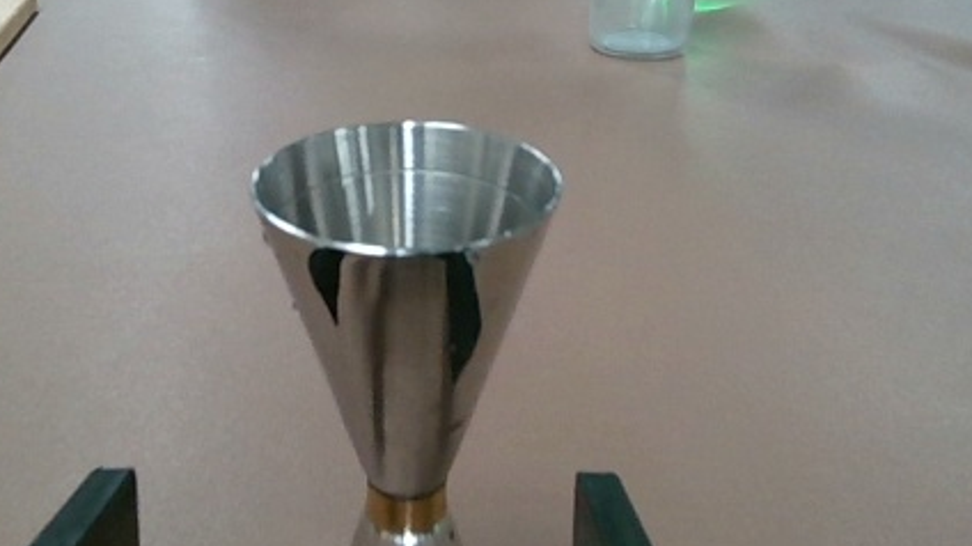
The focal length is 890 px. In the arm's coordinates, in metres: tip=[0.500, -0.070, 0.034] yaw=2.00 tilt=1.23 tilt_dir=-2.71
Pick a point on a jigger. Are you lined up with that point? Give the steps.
Jigger: at (402, 228)
Where the gripper would land, going straight down: (358, 501)
Error right in the picture ~ 0.010 m
Error up in the picture ~ 0.010 m
Picture right, in the arm's axes = (cos(yaw), sin(yaw)) = (cos(2.00), sin(2.00)) = (-0.416, 0.909)
Picture up, in the arm's axes = (-sin(yaw), cos(yaw)) = (-0.909, -0.416)
Move = error right * picture right + error up * picture up = 0.010 * (-0.416, 0.909) + 0.010 * (-0.909, -0.416) = (-0.013, 0.005) m
New position = tip + move = (0.500, -0.070) + (-0.013, 0.005) = (0.487, -0.065) m
Length of the move = sqrt((-0.013)**2 + 0.005**2) = 0.014 m
Lined up (within 0.02 m)? 0.014 < 0.02, so yes
